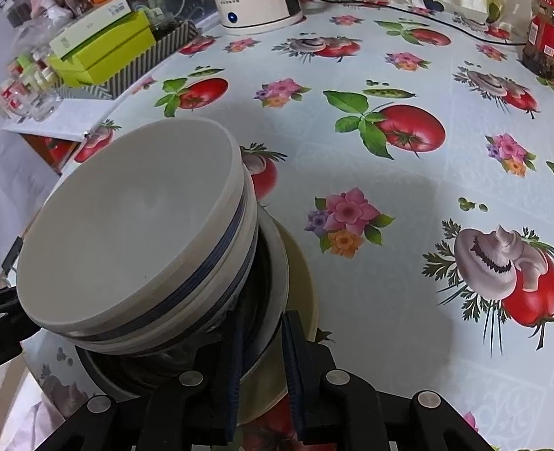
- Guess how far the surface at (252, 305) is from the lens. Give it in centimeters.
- 12.3 centimeters.
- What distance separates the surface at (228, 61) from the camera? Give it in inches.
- 14.8 inches.
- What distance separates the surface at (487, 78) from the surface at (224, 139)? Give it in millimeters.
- 367 millimeters.
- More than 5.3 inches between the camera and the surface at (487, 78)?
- Yes.
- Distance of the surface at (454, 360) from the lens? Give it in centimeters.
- 14.4 centimeters.
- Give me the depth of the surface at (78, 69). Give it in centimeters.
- 38.6 centimeters.
